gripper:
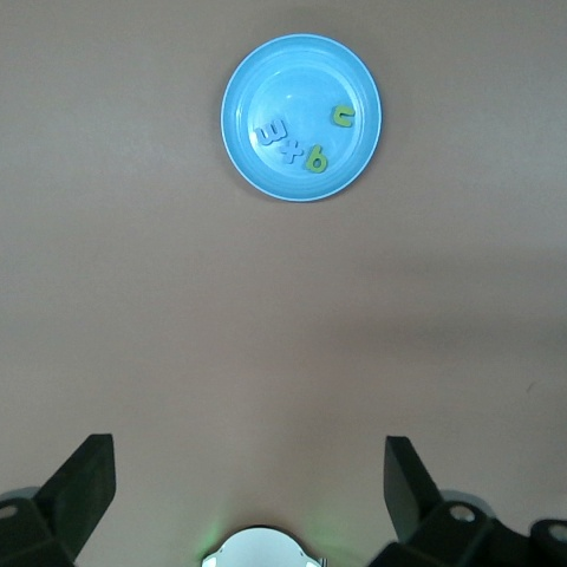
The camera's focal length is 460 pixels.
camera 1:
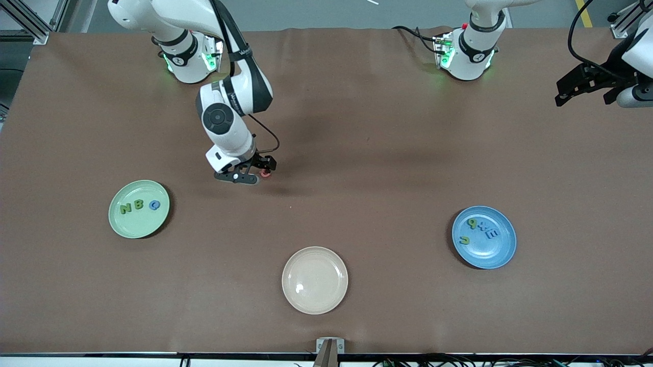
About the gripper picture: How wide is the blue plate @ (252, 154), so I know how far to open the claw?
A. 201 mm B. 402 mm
A
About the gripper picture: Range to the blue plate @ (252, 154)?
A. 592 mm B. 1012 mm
A
